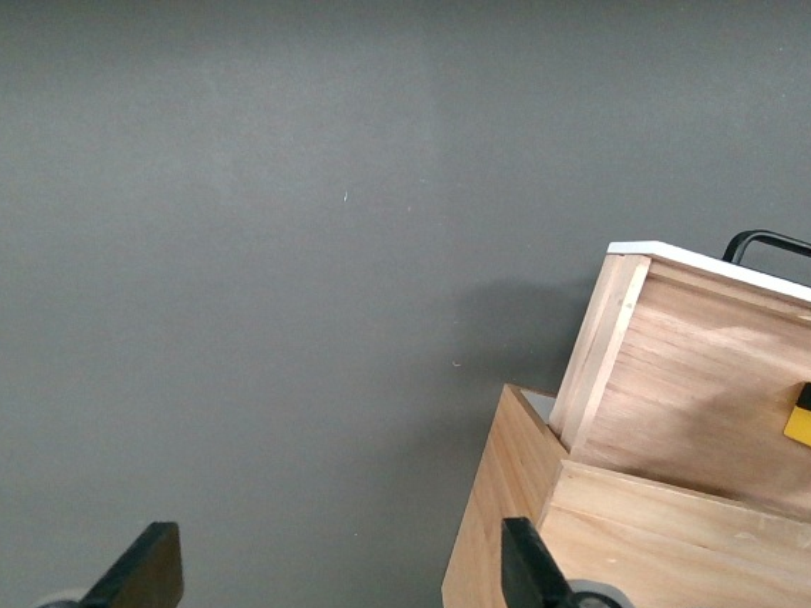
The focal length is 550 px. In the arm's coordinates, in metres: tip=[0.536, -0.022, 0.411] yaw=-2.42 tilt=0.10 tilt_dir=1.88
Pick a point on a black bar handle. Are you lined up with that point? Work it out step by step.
Black bar handle: at (741, 241)
Spot straight below the gripper: (385, 333)
Gap right in the picture ≈ 0.269 m
Gap up in the picture ≈ 0.089 m
Picture right, in the arm's axes = (cos(yaw), sin(yaw)) = (cos(-2.42), sin(-2.42)) = (-0.751, -0.661)
Picture up, in the arm's axes = (-sin(yaw), cos(yaw)) = (0.661, -0.751)
Move = gap right × picture right + gap up × picture up = 0.269 × (-0.751, -0.661) + 0.089 × (0.661, -0.751) = (-0.143, -0.245) m
New position = tip + move = (0.536, -0.022) + (-0.143, -0.245) = (0.393, -0.267) m
Length of the move = √((-0.143)² + (-0.245)²) = 0.284 m
Lined up (within 0.02 m)? 0.284 ≥ 0.02, so no
